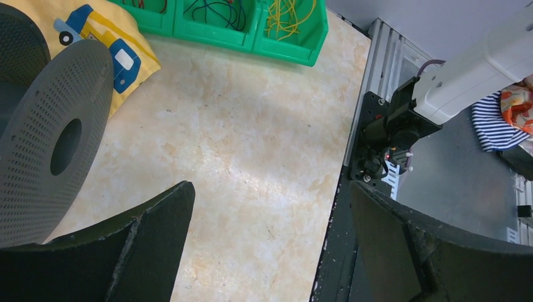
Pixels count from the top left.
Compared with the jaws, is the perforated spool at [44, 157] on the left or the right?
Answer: left
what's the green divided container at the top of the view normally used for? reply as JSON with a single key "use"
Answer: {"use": "sorting and storing small items"}
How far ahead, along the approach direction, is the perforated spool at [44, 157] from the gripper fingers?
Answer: 1.9 inches
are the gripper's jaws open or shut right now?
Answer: open
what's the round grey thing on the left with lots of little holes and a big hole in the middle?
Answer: a perforated spool
